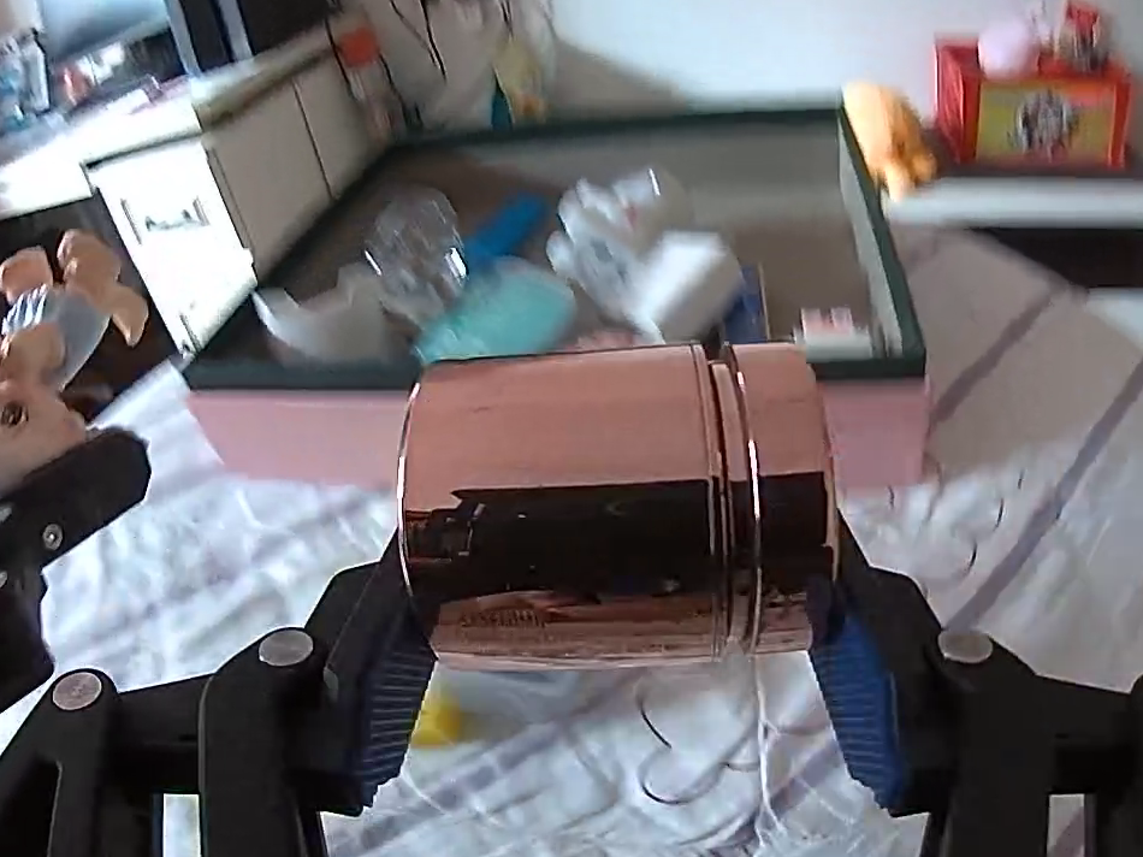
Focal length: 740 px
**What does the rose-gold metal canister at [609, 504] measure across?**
About 0.055 metres, judging by the image.

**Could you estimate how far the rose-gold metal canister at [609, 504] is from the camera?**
Around 0.089 metres.

